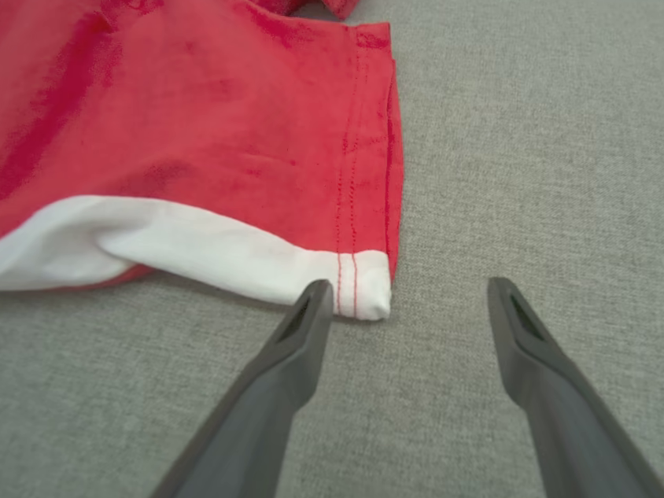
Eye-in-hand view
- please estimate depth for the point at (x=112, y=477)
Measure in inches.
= 4.6
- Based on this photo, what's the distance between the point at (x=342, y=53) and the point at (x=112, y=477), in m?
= 0.192
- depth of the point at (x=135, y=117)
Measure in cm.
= 18.4
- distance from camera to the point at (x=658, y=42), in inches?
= 8.1
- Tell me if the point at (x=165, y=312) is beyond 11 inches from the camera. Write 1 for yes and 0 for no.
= 0
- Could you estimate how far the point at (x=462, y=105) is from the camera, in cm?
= 17.8
